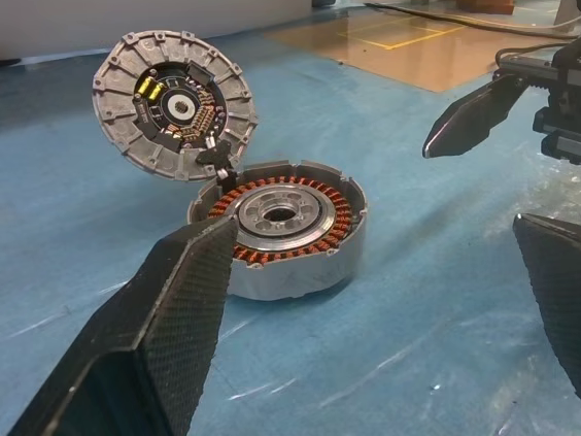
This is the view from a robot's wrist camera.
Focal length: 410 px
In camera coordinates, the lid at column 172, row 100 has a depth of 23 cm.
The lid at column 172, row 100 measures 9 cm across.
